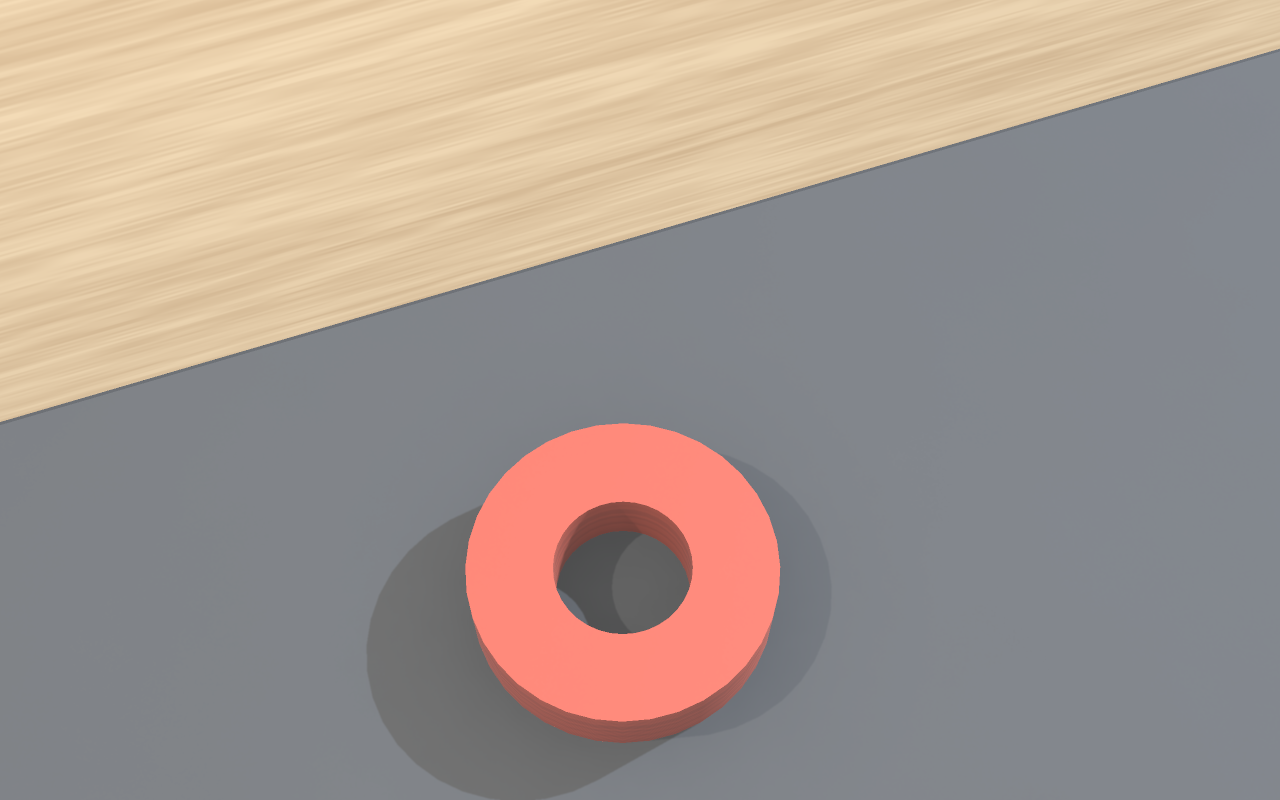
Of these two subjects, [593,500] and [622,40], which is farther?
[622,40]

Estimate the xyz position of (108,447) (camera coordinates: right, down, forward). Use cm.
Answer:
(-13.1, 1.2, 43.2)

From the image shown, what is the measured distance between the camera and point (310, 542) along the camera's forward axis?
422mm

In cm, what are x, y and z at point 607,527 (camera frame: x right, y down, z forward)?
(-0.8, 3.1, 42.0)

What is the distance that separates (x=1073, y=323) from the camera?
1.472ft

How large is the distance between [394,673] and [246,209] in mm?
536

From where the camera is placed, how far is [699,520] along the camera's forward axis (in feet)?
1.33

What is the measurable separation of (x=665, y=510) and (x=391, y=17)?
1.512ft

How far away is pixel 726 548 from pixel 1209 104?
0.19m

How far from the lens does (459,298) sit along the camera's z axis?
1.479 feet

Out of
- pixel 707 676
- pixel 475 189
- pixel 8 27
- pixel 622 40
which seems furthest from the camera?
pixel 475 189

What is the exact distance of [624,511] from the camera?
0.41 meters

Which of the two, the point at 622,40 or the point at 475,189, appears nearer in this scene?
the point at 622,40

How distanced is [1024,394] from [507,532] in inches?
5.36

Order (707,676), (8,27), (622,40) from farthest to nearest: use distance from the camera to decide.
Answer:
(622,40), (8,27), (707,676)

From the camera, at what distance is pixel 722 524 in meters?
0.40

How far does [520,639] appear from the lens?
39.2cm

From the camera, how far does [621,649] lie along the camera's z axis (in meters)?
0.39

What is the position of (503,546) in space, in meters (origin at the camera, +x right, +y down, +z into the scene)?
(-0.031, 0.034, 0.402)

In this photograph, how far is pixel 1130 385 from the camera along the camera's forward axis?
0.44 meters

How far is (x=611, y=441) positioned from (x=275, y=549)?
0.281ft
